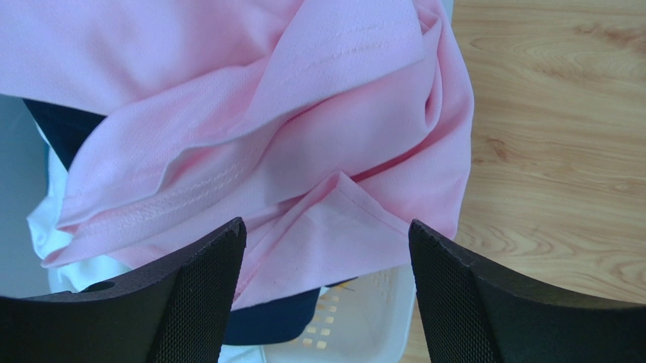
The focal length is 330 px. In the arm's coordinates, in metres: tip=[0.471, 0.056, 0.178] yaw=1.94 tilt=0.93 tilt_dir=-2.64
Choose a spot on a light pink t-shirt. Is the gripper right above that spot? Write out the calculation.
Light pink t-shirt: pixel (303, 136)
Going straight down, the gripper lands at: (335, 222)
Offset right in the image ≈ -0.012 m
Offset up in the image ≈ 0.042 m
Image right, in the arm's axes = (cos(yaw), sin(yaw)) = (cos(1.94), sin(1.94)) = (-0.361, 0.933)
Image up, in the arm's axes = (-sin(yaw), cos(yaw)) = (-0.933, -0.361)
Move = offset right * image right + offset up * image up = -0.012 * (-0.361, 0.933) + 0.042 * (-0.933, -0.361) = (-0.035, -0.026) m
Goal = tip + move = (0.471, 0.056) + (-0.035, -0.026) = (0.436, 0.030) m
Length of the move = sqrt((-0.035)^2 + (-0.026)^2) = 0.044 m
Lined up (within 0.02 m)? 0.044 >= 0.02, so no
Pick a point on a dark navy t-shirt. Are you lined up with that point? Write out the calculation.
Dark navy t-shirt: pixel (273, 317)
Going straight down, the gripper lands at: (335, 222)
Offset right in the image ≈ -0.043 m
Offset up in the image ≈ -0.063 m
Image right, in the arm's axes = (cos(yaw), sin(yaw)) = (cos(1.94), sin(1.94)) = (-0.361, 0.933)
Image up, in the arm's axes = (-sin(yaw), cos(yaw)) = (-0.933, -0.361)
Move = offset right * image right + offset up * image up = -0.043 * (-0.361, 0.933) + (-0.063) * (-0.933, -0.361) = (0.074, -0.017) m
Goal = tip + move = (0.471, 0.056) + (0.074, -0.017) = (0.545, 0.039) m
Length of the move = sqrt(0.074^2 + (-0.017)^2) = 0.076 m
Lined up (within 0.02 m)? 0.076 >= 0.02, so no
